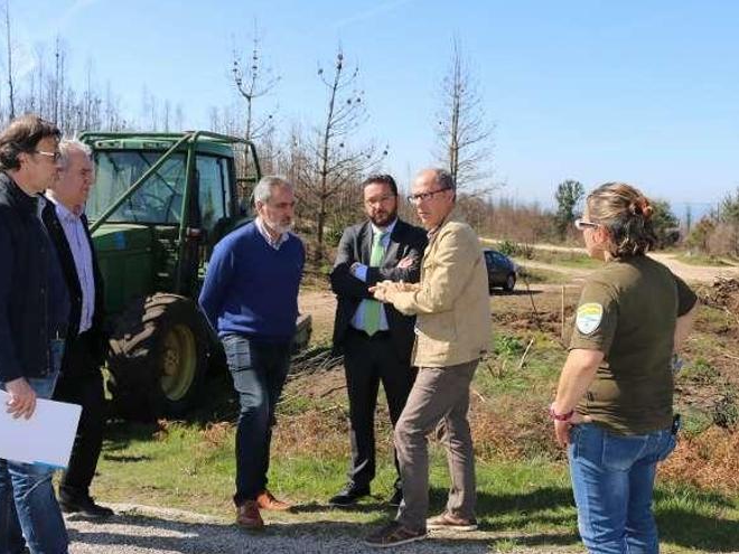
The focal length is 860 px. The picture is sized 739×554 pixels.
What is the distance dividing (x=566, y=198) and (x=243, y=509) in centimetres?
4658

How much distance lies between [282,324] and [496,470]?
1.98 m

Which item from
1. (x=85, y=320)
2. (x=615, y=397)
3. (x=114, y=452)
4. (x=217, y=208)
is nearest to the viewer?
(x=615, y=397)

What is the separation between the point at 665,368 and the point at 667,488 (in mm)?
2592

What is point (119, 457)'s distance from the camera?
6.27 metres

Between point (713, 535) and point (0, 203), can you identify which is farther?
point (713, 535)

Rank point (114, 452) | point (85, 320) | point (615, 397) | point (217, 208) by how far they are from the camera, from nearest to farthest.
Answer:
point (615, 397) < point (85, 320) < point (114, 452) < point (217, 208)

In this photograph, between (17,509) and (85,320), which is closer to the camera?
(17,509)

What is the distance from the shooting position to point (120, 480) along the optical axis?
18.8 feet

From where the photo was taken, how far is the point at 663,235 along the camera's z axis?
3505 mm

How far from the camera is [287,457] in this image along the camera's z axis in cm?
617

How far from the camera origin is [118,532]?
464 centimetres

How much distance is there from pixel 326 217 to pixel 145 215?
18.0m

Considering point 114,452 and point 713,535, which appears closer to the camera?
point 713,535

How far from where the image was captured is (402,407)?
505cm

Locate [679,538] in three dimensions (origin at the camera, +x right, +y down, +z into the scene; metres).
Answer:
(1.65, 1.40, 4.57)

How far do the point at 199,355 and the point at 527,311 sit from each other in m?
8.70

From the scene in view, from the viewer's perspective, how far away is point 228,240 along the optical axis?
15.7 feet

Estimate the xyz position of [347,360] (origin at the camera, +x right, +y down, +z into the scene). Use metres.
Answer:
(-0.13, 0.50, 5.14)

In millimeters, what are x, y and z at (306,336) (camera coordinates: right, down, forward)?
(-654, 613, 8890)

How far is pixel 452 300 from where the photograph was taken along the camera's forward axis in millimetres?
4258

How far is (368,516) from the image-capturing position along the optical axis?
4.99m

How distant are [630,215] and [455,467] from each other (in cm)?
212
